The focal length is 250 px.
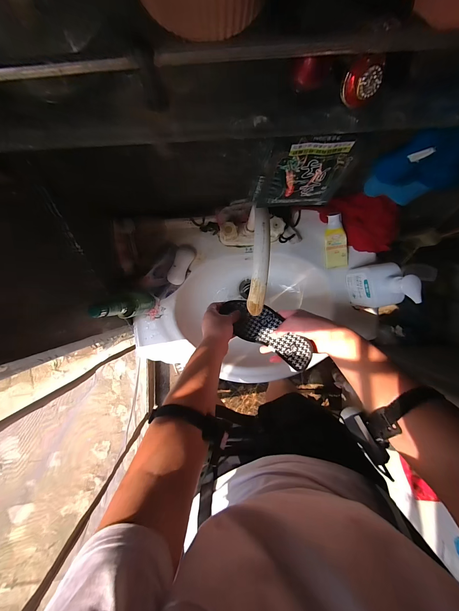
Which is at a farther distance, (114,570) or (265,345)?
(265,345)

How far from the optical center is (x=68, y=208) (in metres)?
0.464

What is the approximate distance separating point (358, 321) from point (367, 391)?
0.271 m

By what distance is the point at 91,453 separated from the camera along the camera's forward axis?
1.439 meters

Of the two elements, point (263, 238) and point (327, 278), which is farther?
point (327, 278)

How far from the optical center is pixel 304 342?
46.8cm

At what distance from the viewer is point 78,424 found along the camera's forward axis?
1.403m

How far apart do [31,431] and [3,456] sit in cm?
23.9

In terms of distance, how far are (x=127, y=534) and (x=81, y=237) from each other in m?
0.480

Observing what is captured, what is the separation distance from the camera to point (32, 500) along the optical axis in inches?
57.94

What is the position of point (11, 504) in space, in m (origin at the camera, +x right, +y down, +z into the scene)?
(-1.272, 1.161, 1.469)

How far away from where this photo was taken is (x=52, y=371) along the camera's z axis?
1.424 meters

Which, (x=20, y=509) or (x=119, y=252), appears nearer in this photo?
(x=119, y=252)

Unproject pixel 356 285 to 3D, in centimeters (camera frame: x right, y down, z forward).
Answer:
(26.7, -4.2, 52.9)

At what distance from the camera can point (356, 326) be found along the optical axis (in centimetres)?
60.1

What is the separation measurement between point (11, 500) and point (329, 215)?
86.31 inches

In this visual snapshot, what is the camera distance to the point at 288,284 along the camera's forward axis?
67.2cm

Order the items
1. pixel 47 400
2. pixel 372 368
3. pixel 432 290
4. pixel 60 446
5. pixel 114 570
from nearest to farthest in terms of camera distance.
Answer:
1. pixel 114 570
2. pixel 372 368
3. pixel 47 400
4. pixel 432 290
5. pixel 60 446

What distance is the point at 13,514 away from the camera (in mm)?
1459

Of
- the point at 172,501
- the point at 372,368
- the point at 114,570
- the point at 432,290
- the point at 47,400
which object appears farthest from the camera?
the point at 432,290

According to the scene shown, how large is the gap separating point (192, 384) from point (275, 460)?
0.222 meters

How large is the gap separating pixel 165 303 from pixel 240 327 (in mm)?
185

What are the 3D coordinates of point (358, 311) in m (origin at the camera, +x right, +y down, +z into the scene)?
(0.303, 0.014, 0.594)
